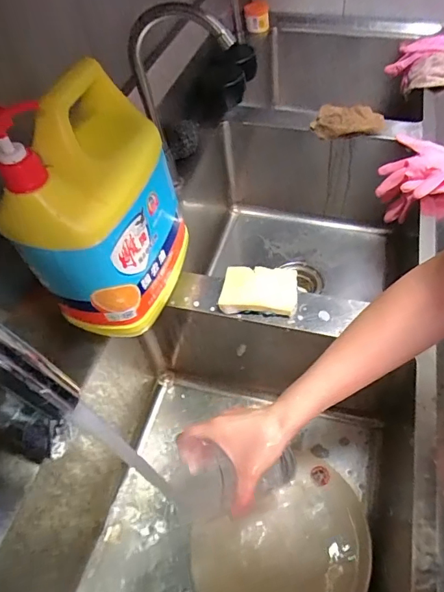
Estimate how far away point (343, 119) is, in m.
0.857
